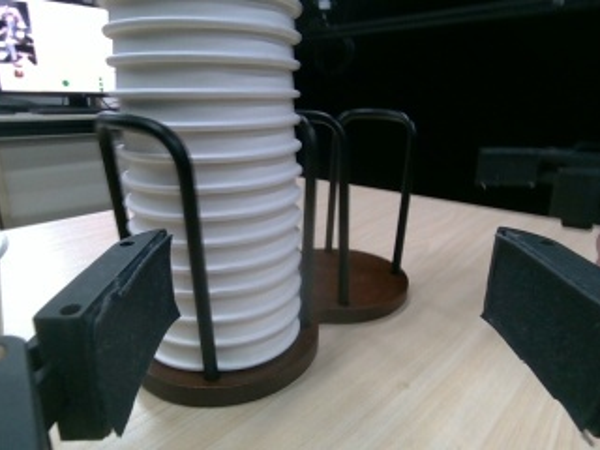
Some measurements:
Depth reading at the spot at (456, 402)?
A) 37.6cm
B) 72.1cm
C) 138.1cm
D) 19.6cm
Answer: D)
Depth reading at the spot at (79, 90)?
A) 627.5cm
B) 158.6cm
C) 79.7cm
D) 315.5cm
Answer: B)
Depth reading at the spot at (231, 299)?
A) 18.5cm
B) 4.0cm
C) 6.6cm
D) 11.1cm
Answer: A)
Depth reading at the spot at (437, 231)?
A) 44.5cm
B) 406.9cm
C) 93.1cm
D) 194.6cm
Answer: A)
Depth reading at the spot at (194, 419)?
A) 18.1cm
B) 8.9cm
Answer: A)
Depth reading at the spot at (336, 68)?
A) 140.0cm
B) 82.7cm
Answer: A)
